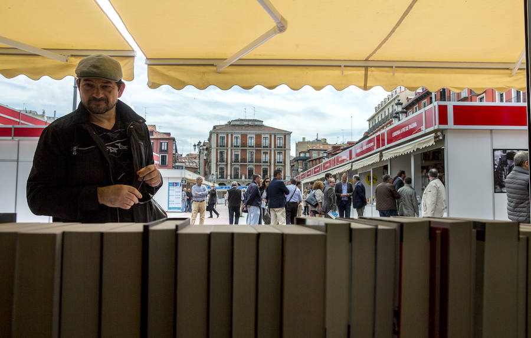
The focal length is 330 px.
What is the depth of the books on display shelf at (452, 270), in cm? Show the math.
Endpoints: (452, 219), (452, 337)
Actual size ~ 28.6 cm
Size in pixels = 337 - 219 = 118 px
Distance from the camera = focal length * actual size / size in pixels = 330 * 28.6 / 118 = 80.0 cm
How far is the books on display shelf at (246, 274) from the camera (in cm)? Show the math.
Endpoints: (245, 225), (243, 337)
Actual size ~ 25.8 cm
Size in pixels = sqrt((245 - 243)**2 + (337 - 225)**2) = 112 px
Distance from the camera = focal length * actual size / size in pixels = 330 * 25.8 / 112 = 76.0 cm
